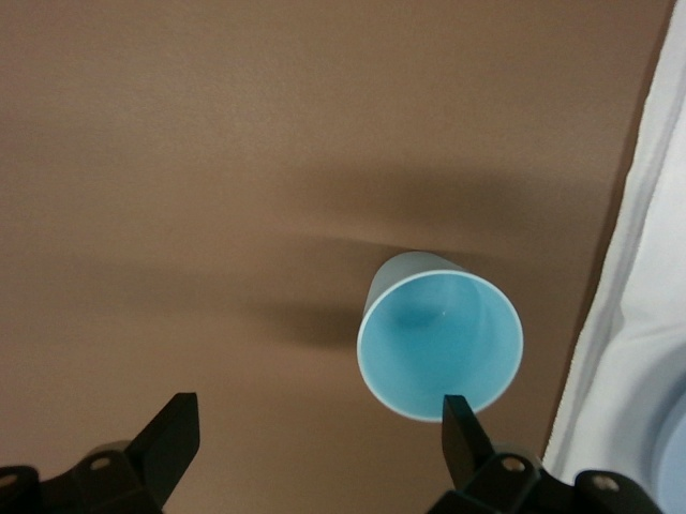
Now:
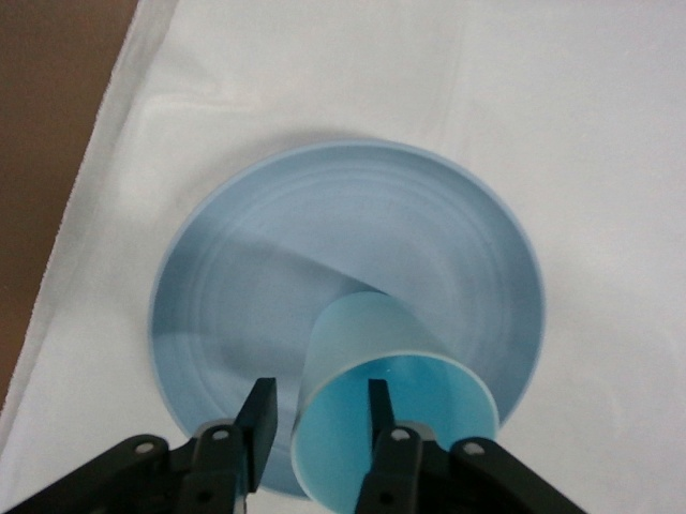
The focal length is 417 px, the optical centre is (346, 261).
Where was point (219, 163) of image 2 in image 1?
[657, 365]
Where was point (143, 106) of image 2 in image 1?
[604, 347]
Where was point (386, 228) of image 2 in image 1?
out of view
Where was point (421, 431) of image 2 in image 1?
on the gripper
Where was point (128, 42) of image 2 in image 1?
[591, 314]
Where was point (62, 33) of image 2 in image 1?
[550, 323]
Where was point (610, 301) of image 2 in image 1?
out of view
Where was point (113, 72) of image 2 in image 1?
[582, 333]
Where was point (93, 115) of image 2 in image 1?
[571, 361]
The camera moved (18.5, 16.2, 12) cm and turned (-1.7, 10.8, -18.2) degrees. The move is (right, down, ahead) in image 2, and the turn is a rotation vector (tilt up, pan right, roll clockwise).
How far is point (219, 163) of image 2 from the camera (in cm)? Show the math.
Same point in image 1: (657, 365)
Lens distortion: small
Without the rotation = (657, 365) rotated by (1.7, -10.8, 18.2) degrees = (509, 412)
Shift in x = 509 - 219 = 290 px
Pixels from centre = 509 - 346 = 163 px
Depth = (focal length * move right - pixels from centre * move ahead) / shift = (417 * 18.5 - 163 * 12) / 290 = (7714.5 - 1956) / 290 = 5758.5 / 290 = 19.9 cm
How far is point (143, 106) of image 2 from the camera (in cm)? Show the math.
Same point in image 1: (604, 347)
Lens distortion: small
Without the rotation = (604, 347) rotated by (1.7, -10.8, 18.2) degrees = (472, 385)
Shift in x = 472 - 143 = 329 px
Pixels from centre = 472 - 346 = 126 px
Depth = (focal length * move right - pixels from centre * move ahead) / shift = (417 * 18.5 - 126 * 12) / 329 = (7714.5 - 1512) / 329 = 6202.5 / 329 = 18.9 cm
